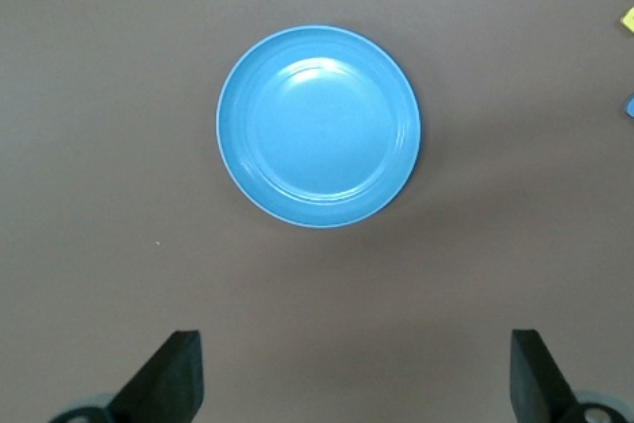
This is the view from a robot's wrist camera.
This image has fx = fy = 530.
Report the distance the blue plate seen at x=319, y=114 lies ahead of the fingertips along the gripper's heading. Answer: About 36.2 centimetres
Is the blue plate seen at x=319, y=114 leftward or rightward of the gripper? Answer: Left
